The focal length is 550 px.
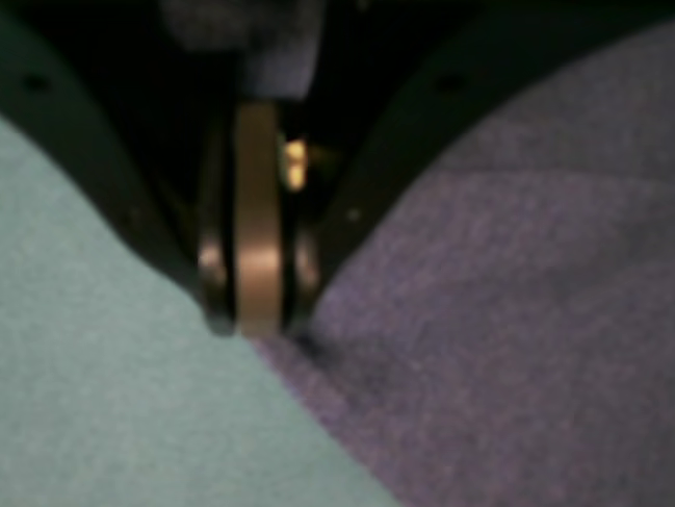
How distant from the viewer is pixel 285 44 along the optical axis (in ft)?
0.42

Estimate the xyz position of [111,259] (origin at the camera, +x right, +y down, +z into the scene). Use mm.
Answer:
(-50, 1, 116)

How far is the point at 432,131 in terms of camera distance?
0.06m

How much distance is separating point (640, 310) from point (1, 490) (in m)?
0.20

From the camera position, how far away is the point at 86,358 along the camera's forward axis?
116 mm

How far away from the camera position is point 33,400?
0.11 m

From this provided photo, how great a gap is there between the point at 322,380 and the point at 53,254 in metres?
0.07

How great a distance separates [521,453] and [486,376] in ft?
0.10

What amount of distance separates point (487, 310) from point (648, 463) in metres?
0.10

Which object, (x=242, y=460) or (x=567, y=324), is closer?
(x=242, y=460)

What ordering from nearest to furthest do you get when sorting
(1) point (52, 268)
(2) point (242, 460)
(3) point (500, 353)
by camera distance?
1. (1) point (52, 268)
2. (2) point (242, 460)
3. (3) point (500, 353)

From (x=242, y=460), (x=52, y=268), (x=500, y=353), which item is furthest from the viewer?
(x=500, y=353)

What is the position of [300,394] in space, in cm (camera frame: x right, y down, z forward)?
(-1.0, 3.6, 14.3)

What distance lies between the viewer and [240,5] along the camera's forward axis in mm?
120

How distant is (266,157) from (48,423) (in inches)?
3.05

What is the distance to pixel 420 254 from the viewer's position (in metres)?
0.16

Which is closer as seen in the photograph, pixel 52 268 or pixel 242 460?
pixel 52 268

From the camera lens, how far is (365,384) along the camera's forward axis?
0.504 feet

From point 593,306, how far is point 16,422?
0.564ft

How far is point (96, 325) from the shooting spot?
11.6 cm

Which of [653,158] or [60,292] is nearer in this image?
[60,292]

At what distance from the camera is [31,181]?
105mm

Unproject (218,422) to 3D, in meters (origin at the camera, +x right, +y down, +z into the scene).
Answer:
(-0.029, 0.042, 0.135)
